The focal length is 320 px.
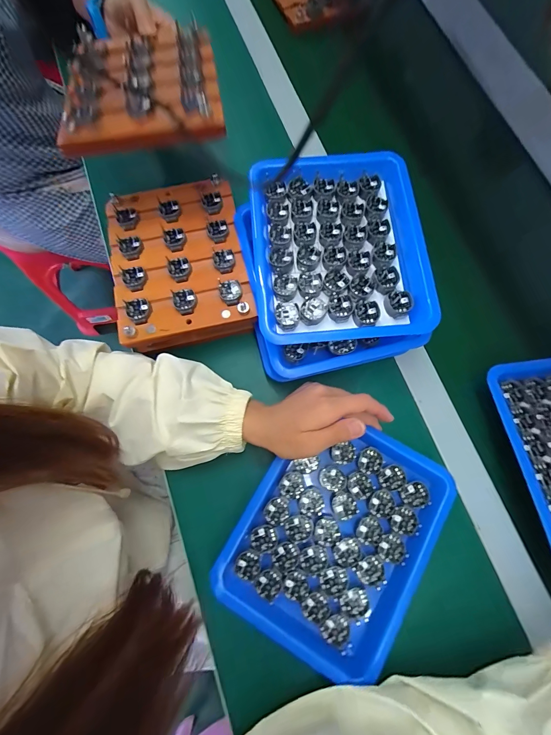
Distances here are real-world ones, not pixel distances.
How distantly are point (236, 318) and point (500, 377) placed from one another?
30.6 cm

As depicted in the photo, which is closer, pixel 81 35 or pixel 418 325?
pixel 418 325

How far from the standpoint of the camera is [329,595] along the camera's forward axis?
1.021ft

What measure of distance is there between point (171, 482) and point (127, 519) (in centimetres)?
14.7

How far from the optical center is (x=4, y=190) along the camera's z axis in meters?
0.532

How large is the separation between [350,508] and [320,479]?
42 millimetres

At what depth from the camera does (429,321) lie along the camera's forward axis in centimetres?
30.3

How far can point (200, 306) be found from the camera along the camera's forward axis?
0.344 metres

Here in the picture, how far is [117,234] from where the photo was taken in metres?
0.361

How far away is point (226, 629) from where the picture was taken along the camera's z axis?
1.033ft

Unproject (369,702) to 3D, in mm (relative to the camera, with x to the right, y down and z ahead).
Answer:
(79, 281, 266)

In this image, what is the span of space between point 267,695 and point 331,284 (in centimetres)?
39.9

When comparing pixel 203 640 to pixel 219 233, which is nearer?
pixel 219 233

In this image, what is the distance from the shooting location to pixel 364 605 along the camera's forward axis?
1.009 ft

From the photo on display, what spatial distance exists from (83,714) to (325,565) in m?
0.217

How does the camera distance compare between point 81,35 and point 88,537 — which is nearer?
point 88,537

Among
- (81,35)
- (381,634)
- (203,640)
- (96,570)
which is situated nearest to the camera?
(96,570)

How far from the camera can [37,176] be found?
54.7cm

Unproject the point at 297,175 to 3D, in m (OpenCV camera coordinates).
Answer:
(0.024, -0.215, 0.355)

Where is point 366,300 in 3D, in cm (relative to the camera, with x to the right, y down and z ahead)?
(9.4, -6.9, 32.5)

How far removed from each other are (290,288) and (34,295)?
1.358 meters

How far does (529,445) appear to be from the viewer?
13.34 inches

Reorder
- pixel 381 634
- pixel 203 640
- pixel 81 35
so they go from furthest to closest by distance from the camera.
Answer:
1. pixel 203 640
2. pixel 81 35
3. pixel 381 634
